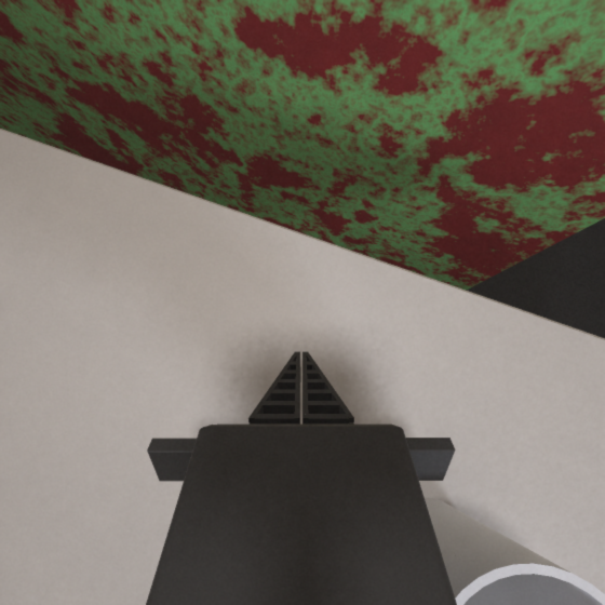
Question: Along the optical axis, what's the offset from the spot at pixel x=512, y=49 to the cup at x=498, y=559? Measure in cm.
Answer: Approximately -20.7 centimeters.

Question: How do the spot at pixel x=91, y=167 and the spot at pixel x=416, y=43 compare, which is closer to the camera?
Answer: It looks like the spot at pixel x=91, y=167 is nearer.

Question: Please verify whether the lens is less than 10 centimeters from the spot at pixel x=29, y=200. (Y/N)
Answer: N.

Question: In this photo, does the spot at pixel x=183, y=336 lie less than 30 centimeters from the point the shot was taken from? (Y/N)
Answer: Y.

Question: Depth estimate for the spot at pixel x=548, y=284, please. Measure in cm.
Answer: About 106.0 centimeters from the camera.

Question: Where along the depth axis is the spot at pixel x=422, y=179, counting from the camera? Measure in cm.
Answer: Around 54.3 centimeters.

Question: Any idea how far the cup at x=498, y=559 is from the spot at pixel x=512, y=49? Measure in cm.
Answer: Best guess: 41.9 centimeters.

